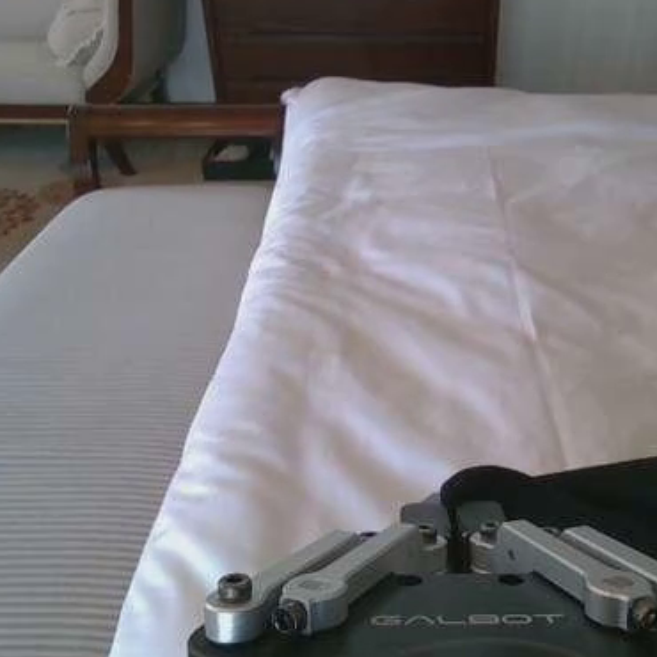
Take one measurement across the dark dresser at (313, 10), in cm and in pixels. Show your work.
Actual size ≈ 111.7 cm
Edge pixels: (206, 10), (498, 10)
Size in the image = 498 - 206 = 292 px
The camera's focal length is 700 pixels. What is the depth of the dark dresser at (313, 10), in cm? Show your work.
Distance from the camera = focal length · actual size / size in the image = 700 · 111.7 / 292 = 267.8 cm
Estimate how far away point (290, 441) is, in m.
0.557
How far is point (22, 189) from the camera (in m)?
2.624
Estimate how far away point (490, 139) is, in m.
1.141
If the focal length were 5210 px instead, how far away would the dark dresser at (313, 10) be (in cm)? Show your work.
Distance from the camera = focal length · actual size / size in the image = 5210 · 111.7 / 292 = 1993.0 cm
